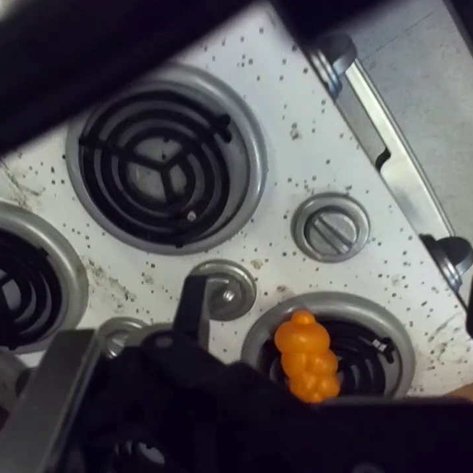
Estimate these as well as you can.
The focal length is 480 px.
1. How wide should I open the fingers to get around the stove knob located at (x=330, y=224)? (in centimeters) Leave out the unit.
5.3
2. Report the depth value at the lumpy orange toy located at (x=301, y=339). (in centimeters) Leave out the unit.
33.3
3. Along the viewing direction, how far away is the stove knob located at (x=330, y=224)? (in centimeters) Leave out the unit.
33.4
